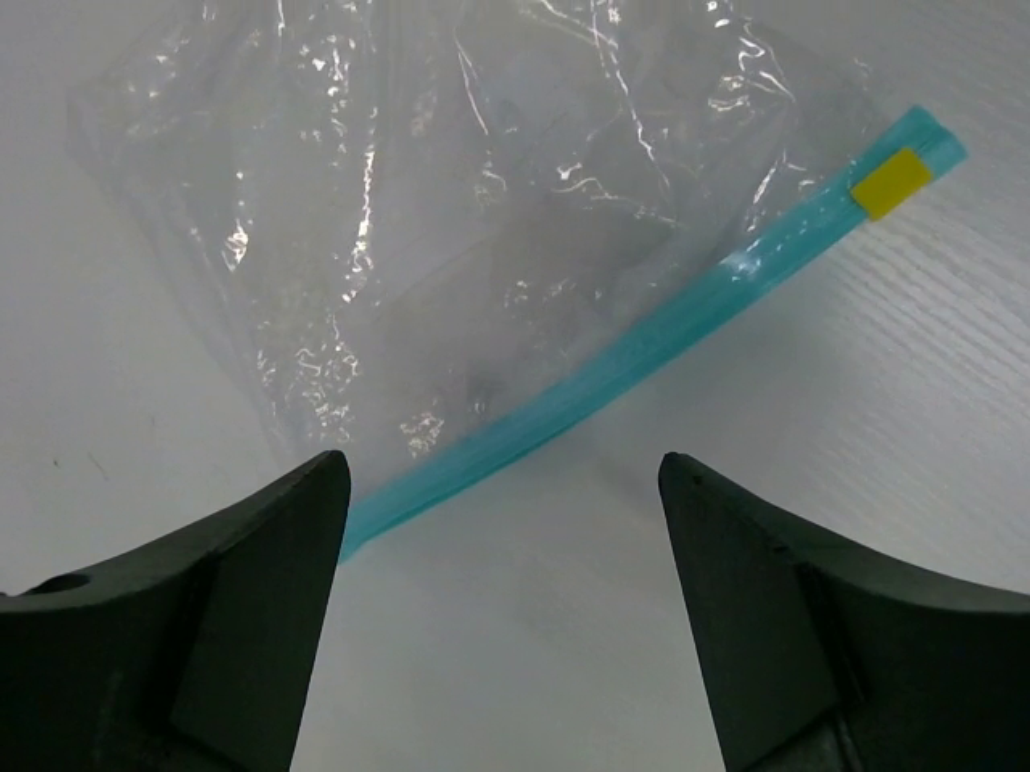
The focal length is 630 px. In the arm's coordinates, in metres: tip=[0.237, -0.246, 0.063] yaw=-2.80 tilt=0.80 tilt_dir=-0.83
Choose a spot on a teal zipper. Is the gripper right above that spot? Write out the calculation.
Teal zipper: at (816, 224)
Going straight down, the gripper lands at: (571, 433)
Gap right in the image ≈ 0.065 m
Gap up in the image ≈ 0.060 m
Image right, in the arm's axes = (cos(yaw), sin(yaw)) = (cos(-2.80), sin(-2.80)) = (-0.942, -0.335)
Image up, in the arm's axes = (-sin(yaw), cos(yaw)) = (0.335, -0.942)
Move = gap right × image right + gap up × image up = 0.065 × (-0.942, -0.335) + 0.060 × (0.335, -0.942) = (-0.041, -0.078) m
New position = tip + move = (0.237, -0.246) + (-0.041, -0.078) = (0.196, -0.324) m
Distance to move = √((-0.041)² + (-0.078)²) = 0.088 m
Lined up (within 0.02 m)? 0.088 ≥ 0.02, so no
